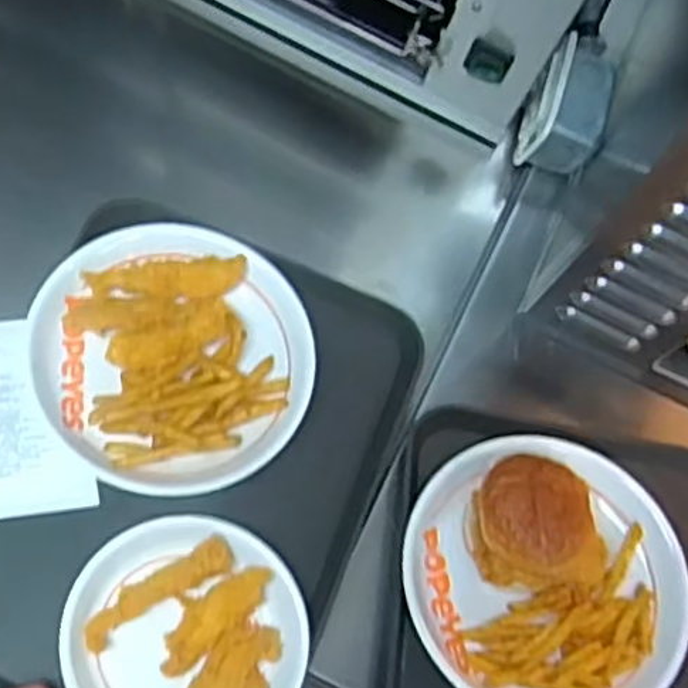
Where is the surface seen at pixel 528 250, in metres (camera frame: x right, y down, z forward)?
(0.162, -0.080, 0.841)

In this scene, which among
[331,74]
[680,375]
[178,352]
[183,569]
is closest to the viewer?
[183,569]

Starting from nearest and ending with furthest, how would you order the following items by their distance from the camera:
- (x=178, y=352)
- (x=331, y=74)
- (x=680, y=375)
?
1. (x=178, y=352)
2. (x=680, y=375)
3. (x=331, y=74)

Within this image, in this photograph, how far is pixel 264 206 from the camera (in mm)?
987

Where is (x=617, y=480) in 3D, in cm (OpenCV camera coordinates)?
(21.2, 11.0, 71.7)

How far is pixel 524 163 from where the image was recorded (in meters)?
0.846

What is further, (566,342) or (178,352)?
(566,342)

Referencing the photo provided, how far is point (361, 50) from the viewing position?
2.750 feet

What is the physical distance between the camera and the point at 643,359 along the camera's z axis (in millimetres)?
760

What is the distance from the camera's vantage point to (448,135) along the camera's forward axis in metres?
0.863

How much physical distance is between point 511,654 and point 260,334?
315 millimetres

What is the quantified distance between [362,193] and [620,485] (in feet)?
1.331

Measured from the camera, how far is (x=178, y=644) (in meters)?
0.602

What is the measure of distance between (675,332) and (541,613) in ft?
0.792

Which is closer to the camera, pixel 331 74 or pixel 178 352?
pixel 178 352

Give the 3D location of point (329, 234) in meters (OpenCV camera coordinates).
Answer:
(-0.019, -0.113, 0.972)

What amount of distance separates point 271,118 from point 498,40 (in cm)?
26.3

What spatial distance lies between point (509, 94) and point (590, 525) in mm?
368

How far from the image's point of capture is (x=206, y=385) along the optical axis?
672mm

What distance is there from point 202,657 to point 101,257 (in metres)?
0.321

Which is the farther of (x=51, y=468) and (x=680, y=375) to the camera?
(x=680, y=375)

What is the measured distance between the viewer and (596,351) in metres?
0.781

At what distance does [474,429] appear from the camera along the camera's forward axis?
0.741m
